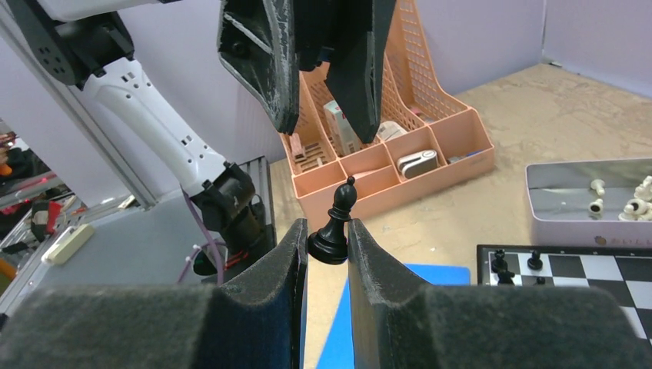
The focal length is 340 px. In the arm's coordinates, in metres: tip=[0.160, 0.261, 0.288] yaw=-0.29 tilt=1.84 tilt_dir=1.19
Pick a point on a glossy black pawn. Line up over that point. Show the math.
Glossy black pawn: pixel (327, 241)
Spot straight below the gripper: below the image
Offset right in the image: about 0.000 m
Offset up in the image: about -0.014 m (measured parallel to the ground, though from here the point appears above the landing spot)
Image right, in the arm's axes = (cos(yaw), sin(yaw)) = (cos(-0.29), sin(-0.29)) = (0.958, -0.286)
Image up, in the arm's axes = (-sin(yaw), cos(yaw)) = (0.286, 0.958)
Move = offset right * image right + offset up * image up = 0.000 * (0.958, -0.286) + (-0.014) * (0.286, 0.958) = (-0.004, -0.013) m
New position = tip + move = (0.160, 0.261) + (-0.004, -0.013) = (0.156, 0.248) m
Distance to move = sqrt((-0.004)^2 + (-0.013)^2) = 0.014 m
Lined up to begin with (within 0.02 m)? 0.014 < 0.02, so yes
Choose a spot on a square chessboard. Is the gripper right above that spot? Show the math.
Square chessboard: pixel (612, 269)
Spot straight below the gripper: below the image
Offset right in the image: about 0.238 m
Offset up in the image: about 0.127 m
Image right, in the arm's axes = (cos(yaw), sin(yaw)) = (cos(-0.29), sin(-0.29)) = (0.958, -0.286)
Image up, in the arm's axes = (-sin(yaw), cos(yaw)) = (0.286, 0.958)
Move = offset right * image right + offset up * image up = 0.238 * (0.958, -0.286) + 0.127 * (0.286, 0.958) = (0.264, 0.054) m
New position = tip + move = (0.160, 0.261) + (0.264, 0.054) = (0.424, 0.315) m
Distance to move = sqrt(0.264^2 + 0.054^2) = 0.269 m
Lined up (within 0.02 m)? 0.269 >= 0.02, so no
